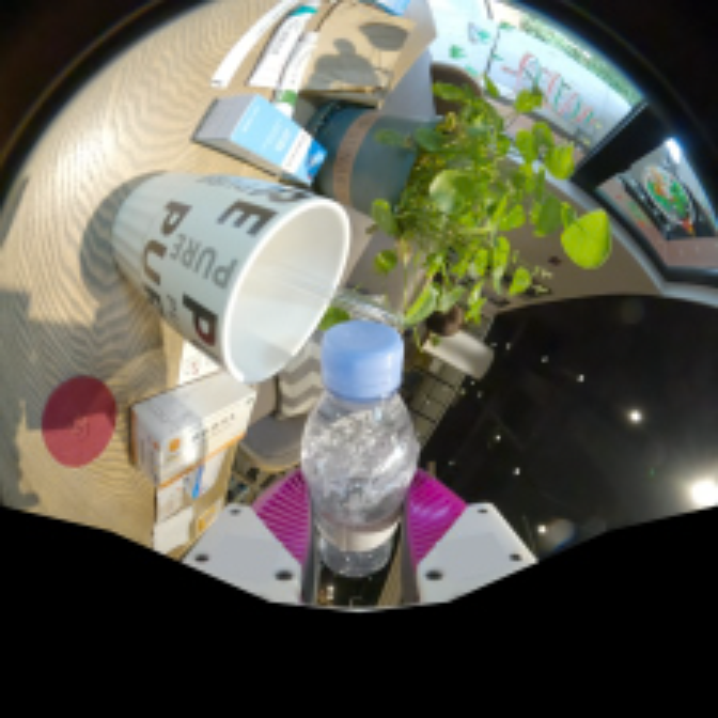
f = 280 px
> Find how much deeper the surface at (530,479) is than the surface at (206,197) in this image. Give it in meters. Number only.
2.64
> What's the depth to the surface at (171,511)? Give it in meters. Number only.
0.31
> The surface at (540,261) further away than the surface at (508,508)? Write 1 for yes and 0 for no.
0
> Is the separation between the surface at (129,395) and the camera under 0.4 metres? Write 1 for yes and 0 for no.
1
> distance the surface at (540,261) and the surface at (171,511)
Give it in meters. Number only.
3.15
